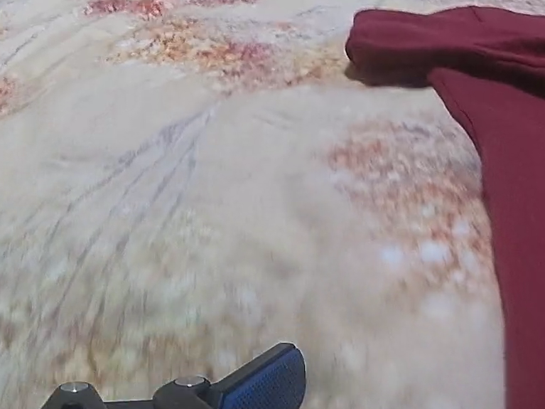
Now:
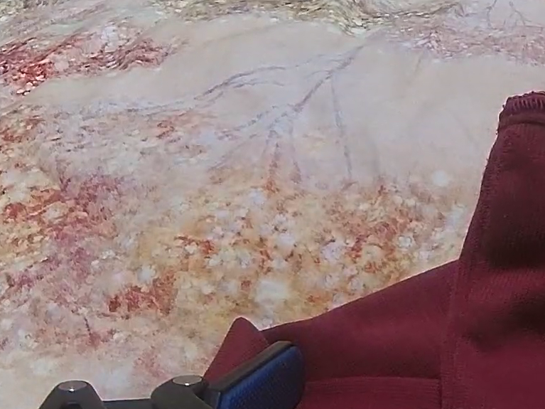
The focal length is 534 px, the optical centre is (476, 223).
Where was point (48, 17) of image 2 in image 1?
out of view
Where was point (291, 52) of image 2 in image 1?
out of view
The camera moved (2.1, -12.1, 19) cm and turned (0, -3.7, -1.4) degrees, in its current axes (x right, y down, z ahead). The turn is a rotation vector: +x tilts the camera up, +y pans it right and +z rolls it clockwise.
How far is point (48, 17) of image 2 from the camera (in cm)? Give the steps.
Same point in image 1: out of view, so can't triangulate
Estimated depth ≈ 42.6 cm
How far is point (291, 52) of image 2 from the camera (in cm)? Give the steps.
Same point in image 1: out of view, so can't triangulate
Estimated depth ≈ 32.5 cm
